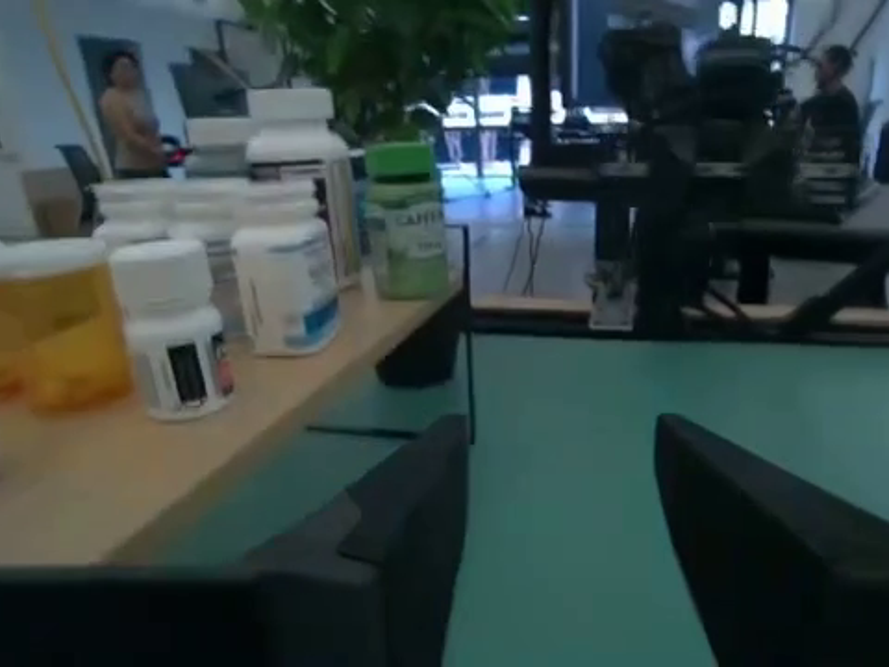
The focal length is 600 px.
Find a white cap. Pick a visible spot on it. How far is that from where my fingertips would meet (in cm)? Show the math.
Where the fingertips would meet: pixel (564, 444), depth ≈ 11.0 cm
White cap: pixel (160, 269), depth ≈ 21.9 cm
Forward = object depth - fingertip depth = 21.9 - 11.0 = 10.9 cm
Right of the fingertips ≈ -13.8 cm
Down from the fingertips ≈ -4.5 cm
Straight-line distance = √(forward² + right² + down²) = √(10.9² + (-13.8)² + (-4.5)²) = 18.2 cm
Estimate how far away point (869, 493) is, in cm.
41.2
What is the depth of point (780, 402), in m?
0.540
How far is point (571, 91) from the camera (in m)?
1.175
